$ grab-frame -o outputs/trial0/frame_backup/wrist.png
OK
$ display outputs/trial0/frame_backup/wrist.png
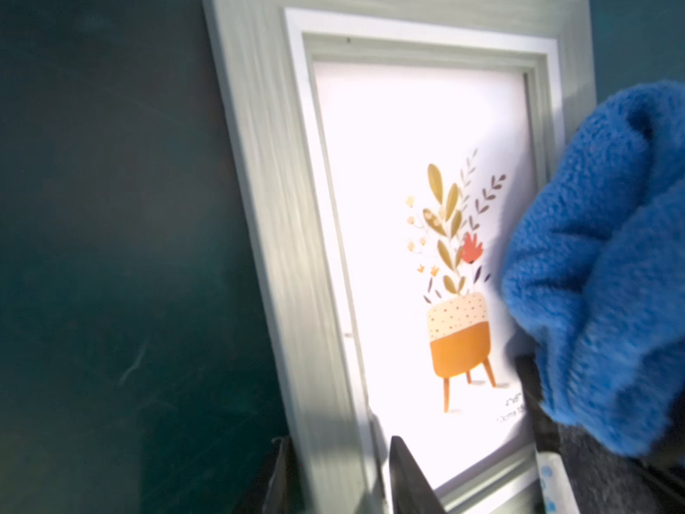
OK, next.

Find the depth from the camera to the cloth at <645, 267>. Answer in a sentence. The cloth at <645, 267> has a depth from the camera of 0.086 m.
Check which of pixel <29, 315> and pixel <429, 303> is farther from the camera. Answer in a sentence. Between pixel <429, 303> and pixel <29, 315>, the one that lies farther from the camera is pixel <429, 303>.
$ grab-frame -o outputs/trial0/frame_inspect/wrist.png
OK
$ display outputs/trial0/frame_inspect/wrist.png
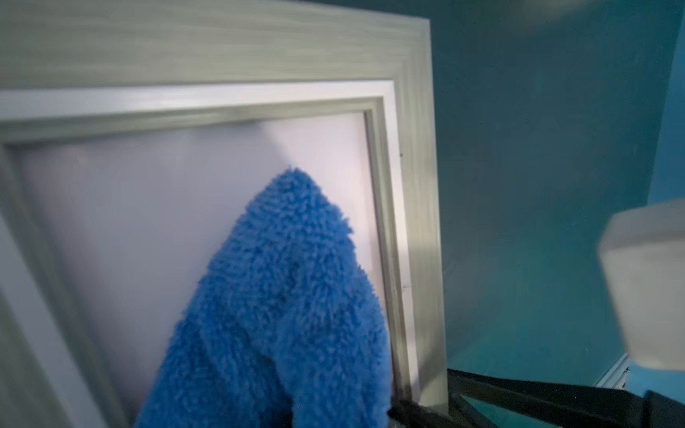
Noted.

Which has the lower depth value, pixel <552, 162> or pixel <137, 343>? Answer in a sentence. In this photo, of pixel <552, 162> and pixel <137, 343>, the one closer to the camera is pixel <137, 343>.
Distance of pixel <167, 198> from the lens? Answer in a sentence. Seen from the camera, pixel <167, 198> lies at a depth of 0.075 m.
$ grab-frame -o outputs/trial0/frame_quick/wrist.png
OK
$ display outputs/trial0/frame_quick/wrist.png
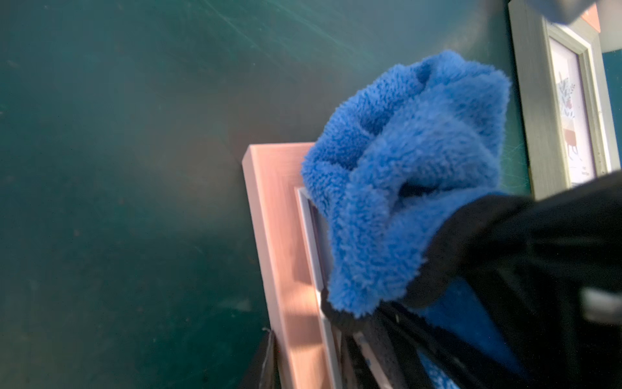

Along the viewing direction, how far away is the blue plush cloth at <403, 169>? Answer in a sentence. The blue plush cloth at <403, 169> sits 0.058 m from the camera.
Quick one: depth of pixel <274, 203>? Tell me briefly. The camera is separated from pixel <274, 203> by 0.084 m.
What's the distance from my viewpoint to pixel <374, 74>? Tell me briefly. Pixel <374, 74> appears at a camera distance of 0.135 m.
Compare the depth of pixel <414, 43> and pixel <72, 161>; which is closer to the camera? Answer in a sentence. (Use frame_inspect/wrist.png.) For pixel <414, 43> versus pixel <72, 161>, closer to the camera is pixel <72, 161>.
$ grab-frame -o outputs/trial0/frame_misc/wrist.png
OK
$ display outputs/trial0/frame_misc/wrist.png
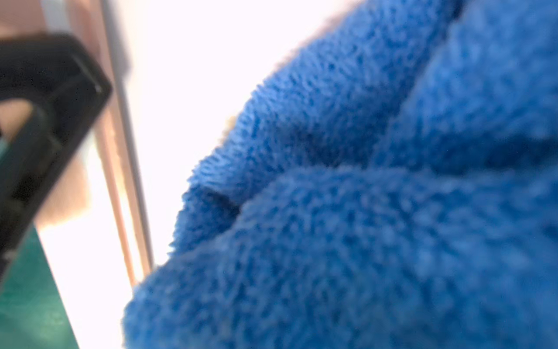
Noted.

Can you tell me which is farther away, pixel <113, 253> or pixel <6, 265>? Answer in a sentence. Of pixel <113, 253> and pixel <6, 265>, the more remote from the camera is pixel <113, 253>.
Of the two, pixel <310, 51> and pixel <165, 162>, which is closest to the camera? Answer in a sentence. Measured from the camera, the closer of pixel <310, 51> and pixel <165, 162> is pixel <310, 51>.
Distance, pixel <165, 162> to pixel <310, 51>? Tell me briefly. The distance from pixel <165, 162> to pixel <310, 51> is 0.056 m.
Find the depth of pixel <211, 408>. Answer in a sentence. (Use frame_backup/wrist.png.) From where the picture was taken, pixel <211, 408> is about 0.089 m away.
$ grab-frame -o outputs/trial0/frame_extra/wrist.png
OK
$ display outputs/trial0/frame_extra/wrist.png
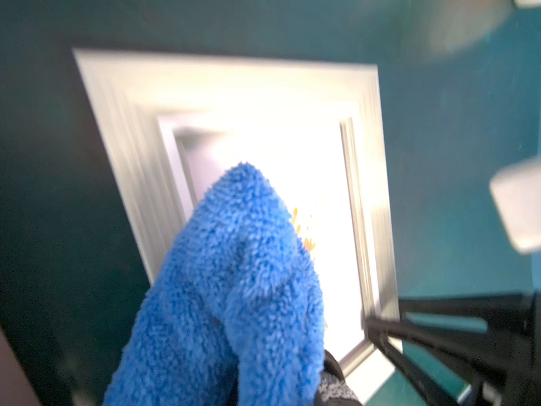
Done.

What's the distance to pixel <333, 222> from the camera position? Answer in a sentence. From where the picture was taken, pixel <333, 222> is about 0.144 m away.
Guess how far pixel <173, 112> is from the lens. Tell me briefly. Pixel <173, 112> appears at a camera distance of 0.095 m.
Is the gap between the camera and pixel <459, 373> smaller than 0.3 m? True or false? True.
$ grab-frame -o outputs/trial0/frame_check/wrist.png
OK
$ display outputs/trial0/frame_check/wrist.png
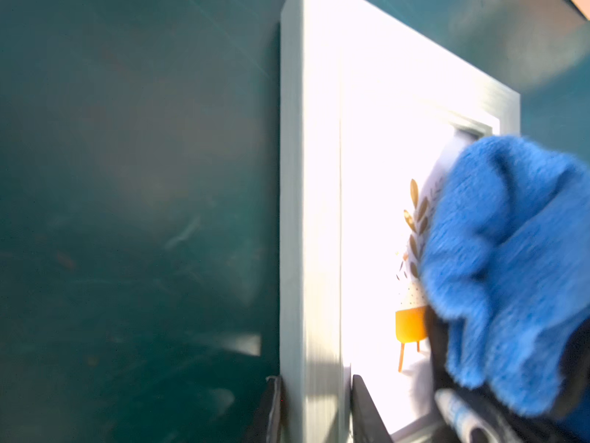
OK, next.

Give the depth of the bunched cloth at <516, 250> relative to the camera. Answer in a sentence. The camera's distance to the bunched cloth at <516, 250> comes out to 0.085 m.
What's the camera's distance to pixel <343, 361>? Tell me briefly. Pixel <343, 361> appears at a camera distance of 0.079 m.
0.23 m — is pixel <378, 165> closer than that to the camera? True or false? True.
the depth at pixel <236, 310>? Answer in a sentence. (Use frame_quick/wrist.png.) From where the picture was taken, pixel <236, 310> is about 0.094 m away.
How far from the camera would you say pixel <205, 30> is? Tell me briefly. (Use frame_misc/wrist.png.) Pixel <205, 30> appears at a camera distance of 0.076 m.
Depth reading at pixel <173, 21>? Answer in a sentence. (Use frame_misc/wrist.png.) Judging by eye, pixel <173, 21> is 0.077 m from the camera.
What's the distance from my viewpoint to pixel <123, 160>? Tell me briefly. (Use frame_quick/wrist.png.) Pixel <123, 160> is at a depth of 0.082 m.
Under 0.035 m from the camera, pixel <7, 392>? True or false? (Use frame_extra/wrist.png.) False.
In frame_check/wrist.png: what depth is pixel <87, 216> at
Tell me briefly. The range from the camera to pixel <87, 216> is 0.076 m.
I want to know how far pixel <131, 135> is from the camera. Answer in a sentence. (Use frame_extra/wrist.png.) The estimated depth of pixel <131, 135> from the camera is 0.088 m.
